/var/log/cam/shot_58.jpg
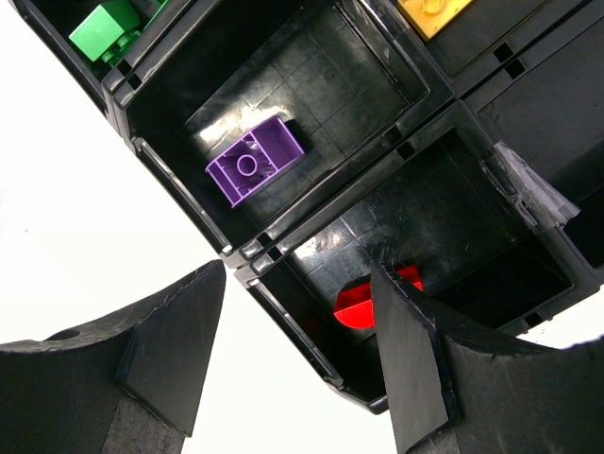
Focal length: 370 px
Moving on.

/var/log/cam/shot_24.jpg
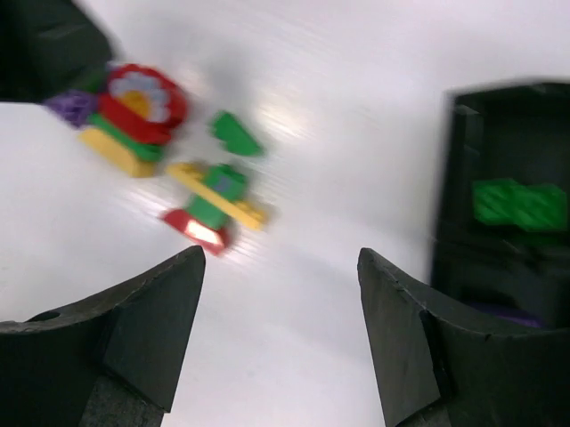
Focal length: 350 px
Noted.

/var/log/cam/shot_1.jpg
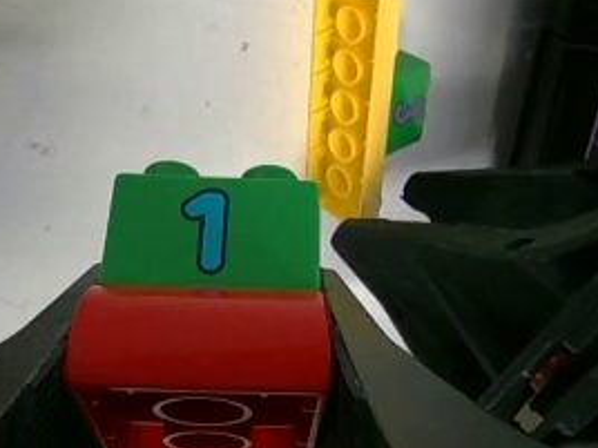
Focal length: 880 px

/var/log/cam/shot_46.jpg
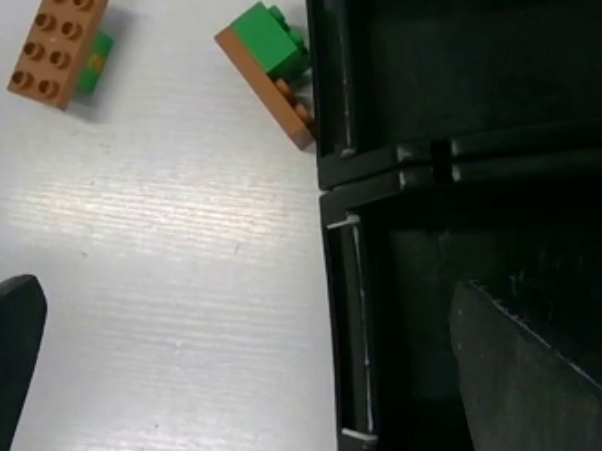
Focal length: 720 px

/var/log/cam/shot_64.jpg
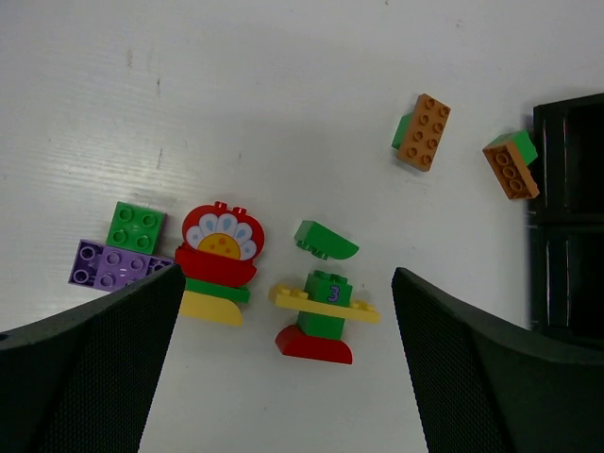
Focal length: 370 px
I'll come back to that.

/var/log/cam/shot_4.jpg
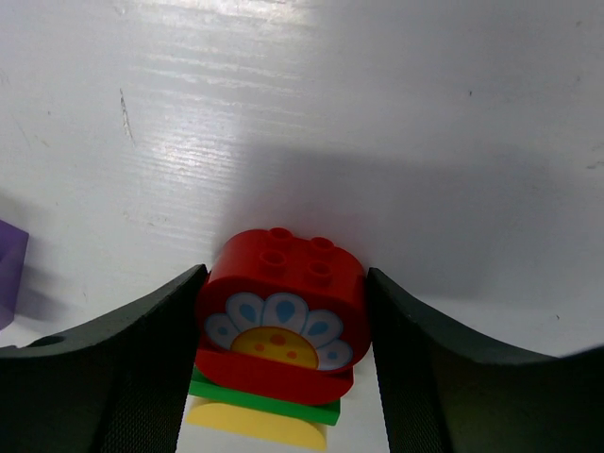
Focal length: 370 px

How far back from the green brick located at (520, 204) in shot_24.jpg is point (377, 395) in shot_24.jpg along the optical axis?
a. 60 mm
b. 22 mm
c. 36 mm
a.
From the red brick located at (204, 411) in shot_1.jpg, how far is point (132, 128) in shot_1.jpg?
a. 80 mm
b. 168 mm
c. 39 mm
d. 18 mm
b.
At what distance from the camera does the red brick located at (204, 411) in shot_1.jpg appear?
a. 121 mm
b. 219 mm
a.
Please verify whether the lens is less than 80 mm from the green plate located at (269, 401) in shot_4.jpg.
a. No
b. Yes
a.
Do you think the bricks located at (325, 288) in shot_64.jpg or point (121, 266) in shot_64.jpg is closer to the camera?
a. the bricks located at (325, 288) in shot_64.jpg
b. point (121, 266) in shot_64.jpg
b.
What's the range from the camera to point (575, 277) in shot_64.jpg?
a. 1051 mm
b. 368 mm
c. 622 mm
b.
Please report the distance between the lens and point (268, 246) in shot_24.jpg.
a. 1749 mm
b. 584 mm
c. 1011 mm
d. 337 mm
d.
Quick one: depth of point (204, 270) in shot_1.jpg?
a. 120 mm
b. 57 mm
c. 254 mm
a.
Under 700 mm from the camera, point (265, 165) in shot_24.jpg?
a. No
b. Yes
b.
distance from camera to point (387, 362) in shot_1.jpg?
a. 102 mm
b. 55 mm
a.
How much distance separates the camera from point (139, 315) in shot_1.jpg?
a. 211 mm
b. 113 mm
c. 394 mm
b.
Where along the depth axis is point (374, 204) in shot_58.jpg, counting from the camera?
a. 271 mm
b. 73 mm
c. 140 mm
a.
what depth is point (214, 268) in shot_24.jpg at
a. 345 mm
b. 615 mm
a.
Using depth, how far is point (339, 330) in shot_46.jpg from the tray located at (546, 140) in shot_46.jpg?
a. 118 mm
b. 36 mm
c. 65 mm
a.
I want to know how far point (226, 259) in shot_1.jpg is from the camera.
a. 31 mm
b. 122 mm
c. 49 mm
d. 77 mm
b.
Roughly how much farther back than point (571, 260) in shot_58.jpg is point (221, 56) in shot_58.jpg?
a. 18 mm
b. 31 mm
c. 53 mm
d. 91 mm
c.
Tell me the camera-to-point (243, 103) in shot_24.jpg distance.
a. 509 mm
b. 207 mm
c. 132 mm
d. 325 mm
d.
